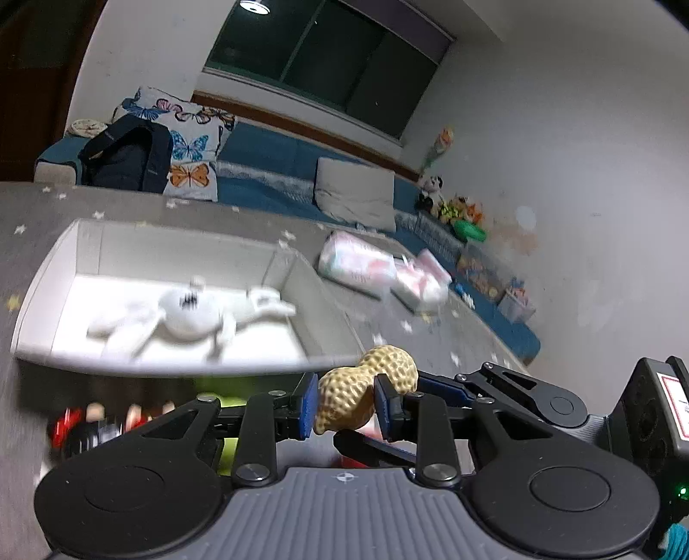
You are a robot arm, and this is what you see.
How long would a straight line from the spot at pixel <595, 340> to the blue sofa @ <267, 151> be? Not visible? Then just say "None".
About 7.7 feet, straight-line.
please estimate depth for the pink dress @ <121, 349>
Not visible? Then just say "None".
None
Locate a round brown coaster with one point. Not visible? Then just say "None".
None
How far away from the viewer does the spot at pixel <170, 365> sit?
0.6 feet from the camera.
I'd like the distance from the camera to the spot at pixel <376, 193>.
About 6.9 feet.
